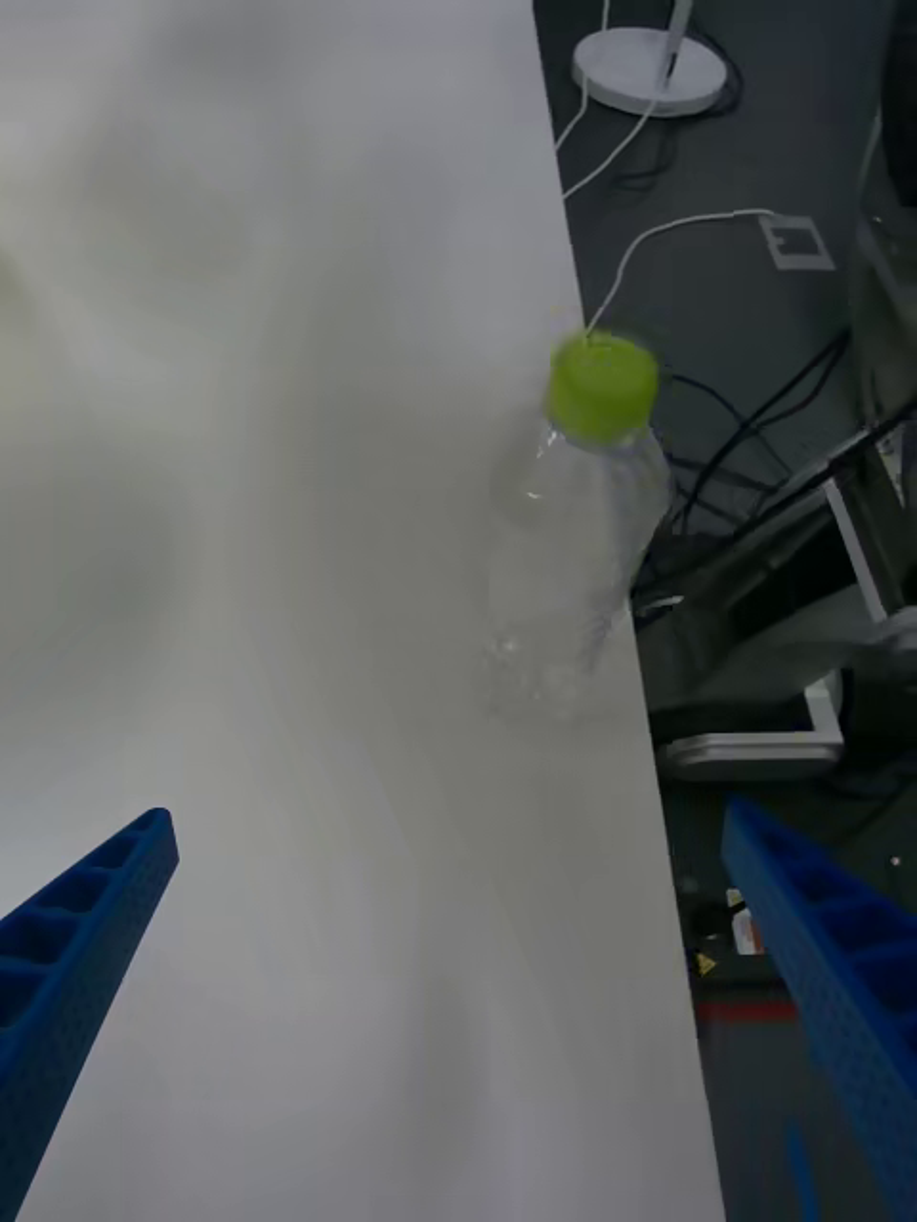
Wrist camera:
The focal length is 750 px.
Q: What does the lime-green cap measure across (cm)?
A: 3.0 centimeters
